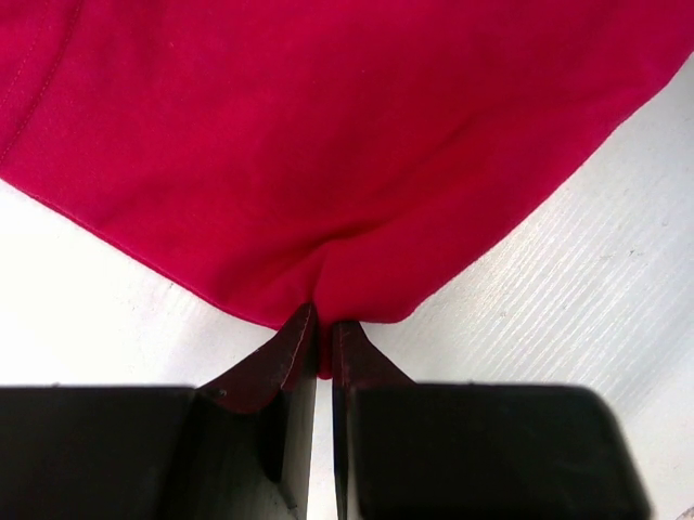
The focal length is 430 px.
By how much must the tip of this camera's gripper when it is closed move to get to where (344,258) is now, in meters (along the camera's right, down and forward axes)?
(0.006, -0.020, -0.002)

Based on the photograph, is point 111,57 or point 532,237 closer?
point 111,57

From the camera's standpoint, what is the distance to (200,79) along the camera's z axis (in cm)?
13.9

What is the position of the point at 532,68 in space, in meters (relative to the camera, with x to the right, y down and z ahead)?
(0.062, -0.064, 0.136)

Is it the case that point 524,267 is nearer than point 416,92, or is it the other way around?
point 416,92

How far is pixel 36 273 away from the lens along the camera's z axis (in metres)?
0.16

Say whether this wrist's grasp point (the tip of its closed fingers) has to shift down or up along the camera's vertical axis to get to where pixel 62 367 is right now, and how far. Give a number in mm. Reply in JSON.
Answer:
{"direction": "down", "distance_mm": 24}

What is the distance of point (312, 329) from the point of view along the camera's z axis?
0.13 meters

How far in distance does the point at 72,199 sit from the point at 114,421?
0.473 ft

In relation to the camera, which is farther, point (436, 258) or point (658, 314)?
point (658, 314)

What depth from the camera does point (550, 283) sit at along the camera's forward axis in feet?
0.54

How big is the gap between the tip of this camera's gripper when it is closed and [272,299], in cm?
2.3

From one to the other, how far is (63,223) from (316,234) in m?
0.09

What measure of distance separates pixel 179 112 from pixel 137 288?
0.220 ft

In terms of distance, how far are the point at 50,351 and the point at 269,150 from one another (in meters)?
0.12

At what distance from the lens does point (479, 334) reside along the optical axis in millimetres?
170

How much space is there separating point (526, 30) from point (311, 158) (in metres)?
0.08

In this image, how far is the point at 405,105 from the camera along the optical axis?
0.465 feet

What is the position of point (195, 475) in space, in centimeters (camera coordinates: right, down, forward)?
(-1.5, 2.1, 4.2)

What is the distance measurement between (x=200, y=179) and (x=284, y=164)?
1.19 inches

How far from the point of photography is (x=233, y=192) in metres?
0.15

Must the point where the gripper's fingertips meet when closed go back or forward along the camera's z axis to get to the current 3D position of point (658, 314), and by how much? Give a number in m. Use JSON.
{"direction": "forward", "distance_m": 0.021}

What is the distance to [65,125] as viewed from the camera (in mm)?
141

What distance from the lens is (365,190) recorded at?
0.15 metres

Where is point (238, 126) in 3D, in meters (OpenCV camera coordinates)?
(-0.035, -0.048, 0.143)
